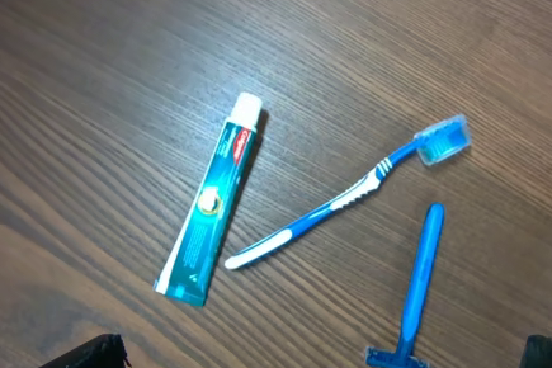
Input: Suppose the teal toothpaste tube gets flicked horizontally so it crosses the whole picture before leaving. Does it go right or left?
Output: right
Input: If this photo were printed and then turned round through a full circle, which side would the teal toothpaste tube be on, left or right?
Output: left
